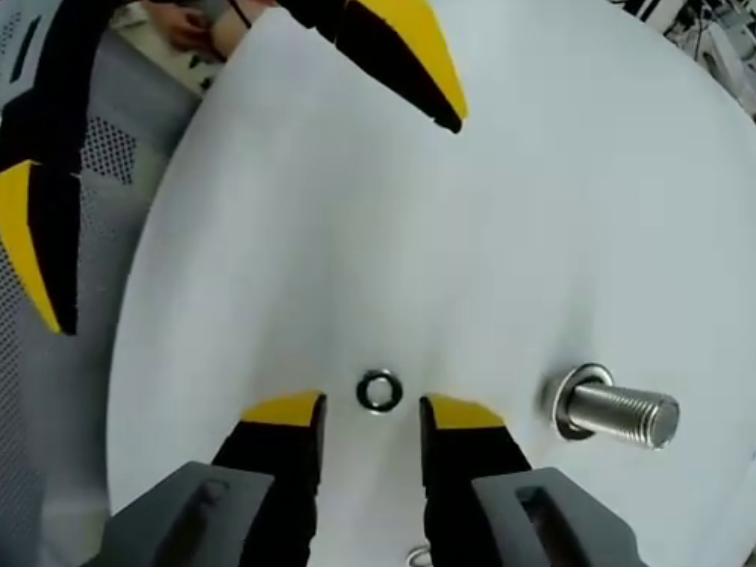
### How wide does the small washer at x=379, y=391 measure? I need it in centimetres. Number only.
1.9

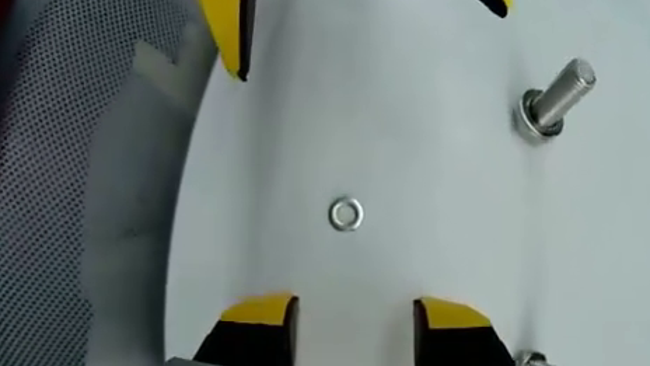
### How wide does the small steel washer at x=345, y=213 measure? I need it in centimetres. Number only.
2.0

